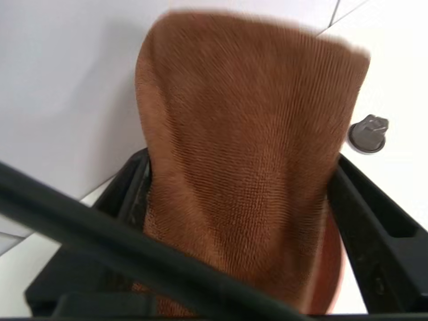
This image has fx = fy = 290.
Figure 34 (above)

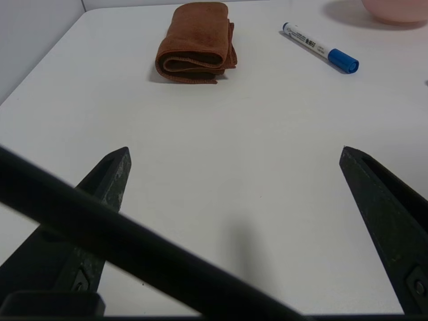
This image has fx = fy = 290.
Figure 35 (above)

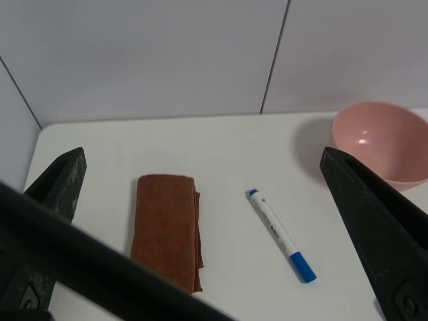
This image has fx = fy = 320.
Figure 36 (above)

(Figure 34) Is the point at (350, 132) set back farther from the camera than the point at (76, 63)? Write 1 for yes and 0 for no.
1
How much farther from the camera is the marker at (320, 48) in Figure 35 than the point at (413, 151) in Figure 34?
9.5 centimeters
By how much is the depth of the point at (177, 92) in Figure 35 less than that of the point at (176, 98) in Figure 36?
22.0 centimeters
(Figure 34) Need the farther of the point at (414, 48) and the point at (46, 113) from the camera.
the point at (414, 48)
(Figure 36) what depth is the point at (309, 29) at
46.7 centimeters
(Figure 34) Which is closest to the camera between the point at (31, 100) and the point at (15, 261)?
the point at (31, 100)
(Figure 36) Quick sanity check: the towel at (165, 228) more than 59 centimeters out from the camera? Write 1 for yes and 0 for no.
0
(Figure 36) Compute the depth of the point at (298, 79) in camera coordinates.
54.3 centimeters
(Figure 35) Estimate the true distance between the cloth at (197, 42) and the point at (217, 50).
2.6 centimeters
